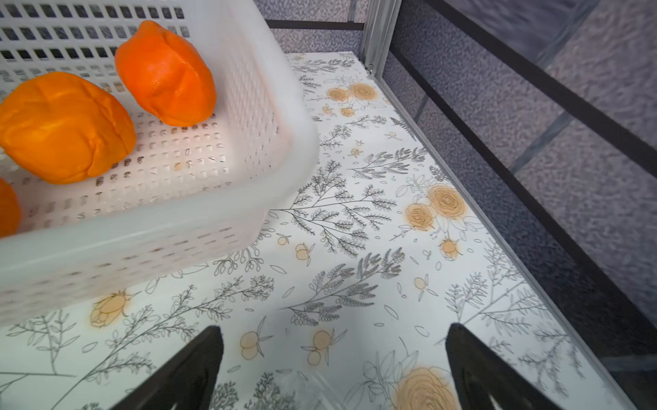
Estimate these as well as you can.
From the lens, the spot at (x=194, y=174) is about 21.1 cm away.
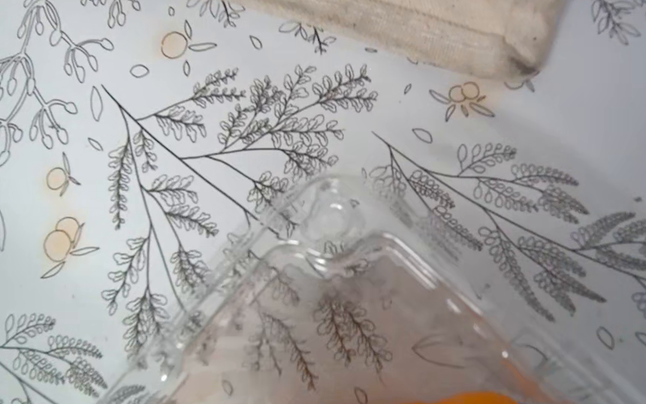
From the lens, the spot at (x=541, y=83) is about 14.5 cm away.
